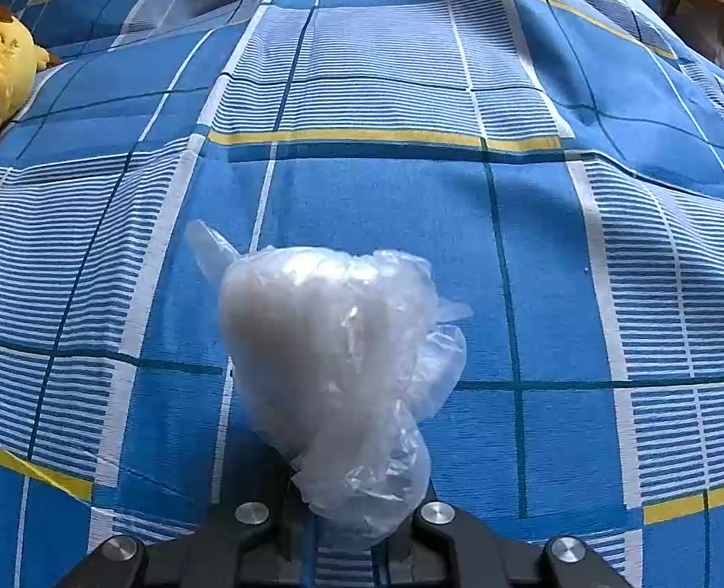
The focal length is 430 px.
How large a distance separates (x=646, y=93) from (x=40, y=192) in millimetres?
368

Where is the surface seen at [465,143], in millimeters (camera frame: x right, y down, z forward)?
(47, -68, 181)

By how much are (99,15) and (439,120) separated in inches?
15.93

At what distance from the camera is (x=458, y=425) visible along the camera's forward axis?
0.125 m

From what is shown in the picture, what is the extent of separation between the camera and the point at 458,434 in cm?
12.3

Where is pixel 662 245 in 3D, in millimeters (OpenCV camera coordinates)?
(128, -22, 149)

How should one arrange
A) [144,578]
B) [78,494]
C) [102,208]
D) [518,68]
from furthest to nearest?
[518,68] > [102,208] > [78,494] > [144,578]

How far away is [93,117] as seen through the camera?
202mm

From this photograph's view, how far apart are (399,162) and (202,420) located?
0.127 meters

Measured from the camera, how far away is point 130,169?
0.581 ft

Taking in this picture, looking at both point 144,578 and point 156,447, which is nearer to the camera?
point 144,578

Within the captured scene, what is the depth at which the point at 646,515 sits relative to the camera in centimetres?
10.6

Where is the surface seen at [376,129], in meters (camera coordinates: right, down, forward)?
(0.007, -0.075, 0.185)

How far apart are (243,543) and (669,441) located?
5.61 inches

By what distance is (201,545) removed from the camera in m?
0.063

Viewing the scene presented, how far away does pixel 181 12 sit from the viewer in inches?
12.99

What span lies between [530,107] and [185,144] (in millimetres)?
170

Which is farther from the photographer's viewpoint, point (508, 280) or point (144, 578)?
point (508, 280)

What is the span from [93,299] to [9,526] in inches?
3.80

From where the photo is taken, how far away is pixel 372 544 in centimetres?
7.3

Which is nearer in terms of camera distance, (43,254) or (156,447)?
(156,447)

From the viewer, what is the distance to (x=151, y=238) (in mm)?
156

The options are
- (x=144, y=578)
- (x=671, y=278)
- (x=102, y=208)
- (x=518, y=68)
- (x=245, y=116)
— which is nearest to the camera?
(x=144, y=578)
